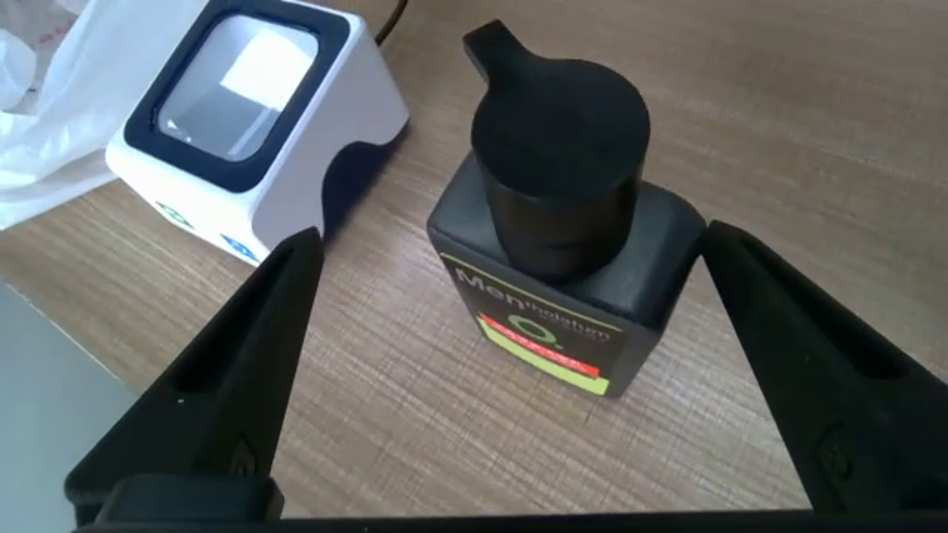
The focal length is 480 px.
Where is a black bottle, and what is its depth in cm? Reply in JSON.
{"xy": [565, 239], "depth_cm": 9.6}
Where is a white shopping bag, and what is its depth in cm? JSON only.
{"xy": [104, 49], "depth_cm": 21.4}
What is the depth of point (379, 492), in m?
0.203
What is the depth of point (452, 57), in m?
0.293
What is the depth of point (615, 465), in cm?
19.3
